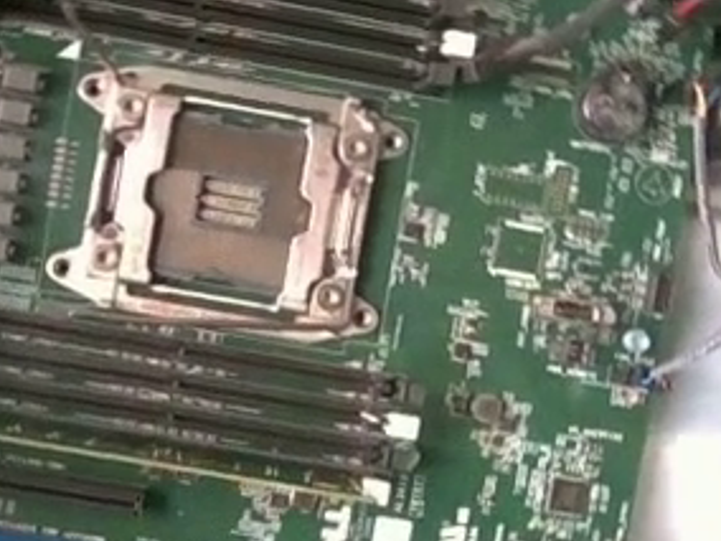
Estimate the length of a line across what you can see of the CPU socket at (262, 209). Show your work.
Actual span ≈ 8.5 cm
Edges: (92, 182), (363, 225)
Span in the image = √((363 − 92)² + (225 − 182)²) = 274 px
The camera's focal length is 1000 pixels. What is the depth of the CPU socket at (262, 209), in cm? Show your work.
Distance from the camera = focal length × actual span / span in the image = 1000 × 8.5 / 274 = 31.0 cm
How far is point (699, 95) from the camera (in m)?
0.305
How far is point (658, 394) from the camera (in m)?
0.337
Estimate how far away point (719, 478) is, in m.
0.339
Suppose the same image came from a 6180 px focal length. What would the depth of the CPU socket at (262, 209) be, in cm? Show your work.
Distance from the camera = focal length × actual span / span in the image = 6180 × 8.5 / 274 = 191.7 cm
